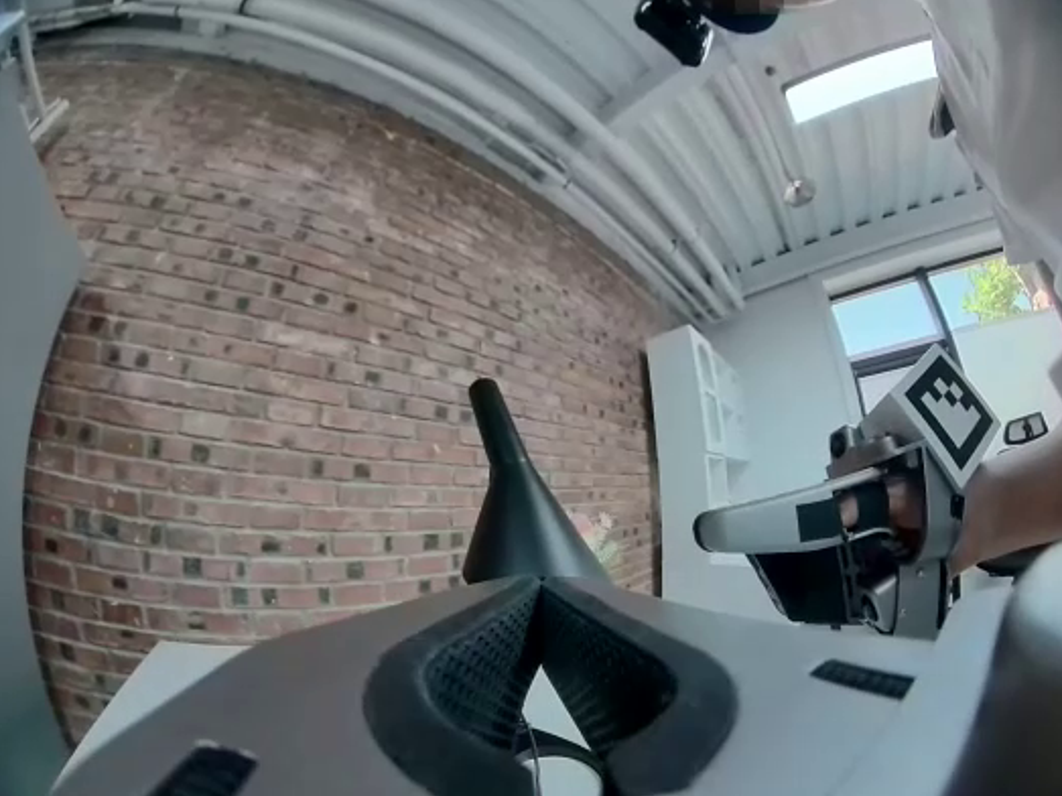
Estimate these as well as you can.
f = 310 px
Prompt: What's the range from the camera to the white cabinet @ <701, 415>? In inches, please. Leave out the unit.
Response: 53.1

